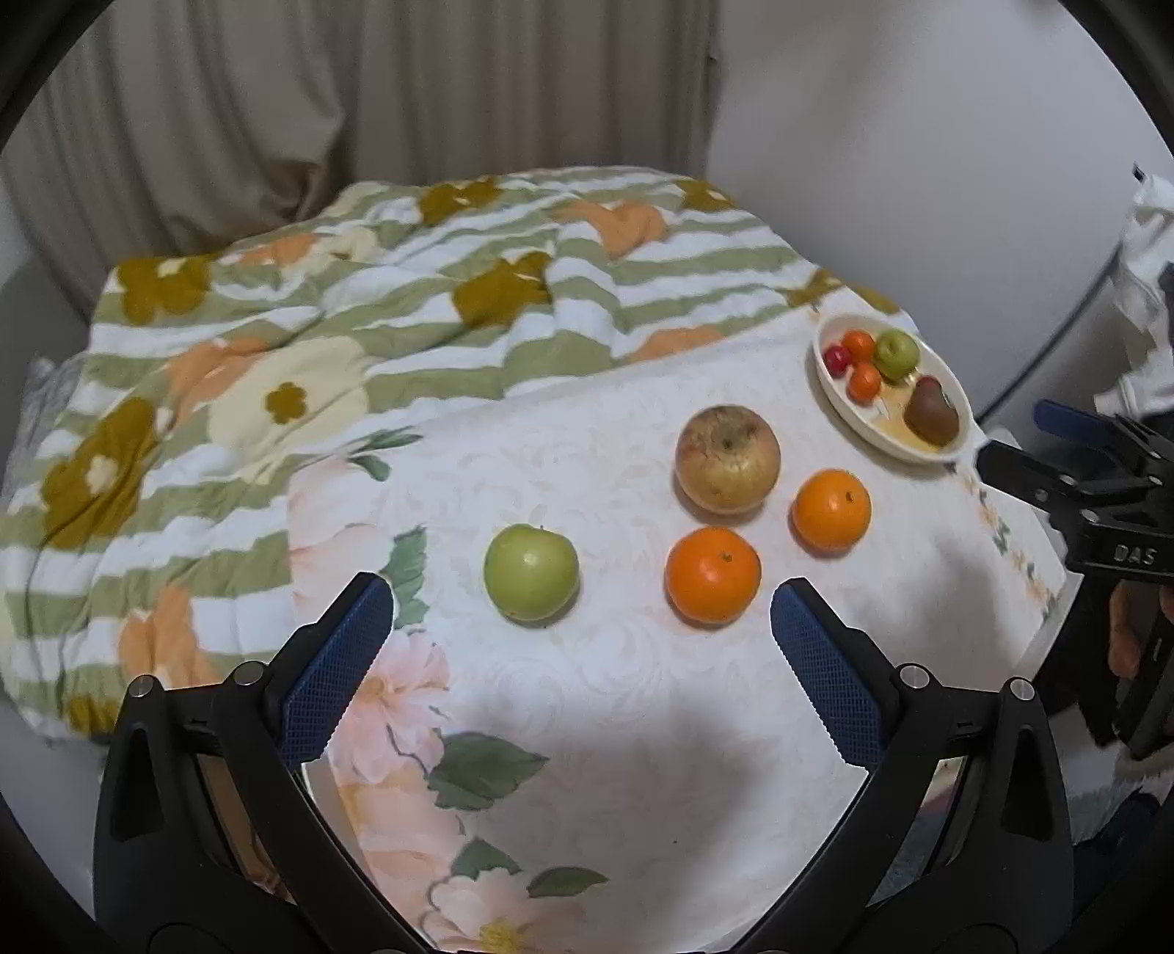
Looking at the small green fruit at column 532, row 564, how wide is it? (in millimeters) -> 52
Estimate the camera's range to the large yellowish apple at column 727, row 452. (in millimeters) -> 268
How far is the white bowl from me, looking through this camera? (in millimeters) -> 321
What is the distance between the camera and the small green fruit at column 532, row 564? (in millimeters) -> 231
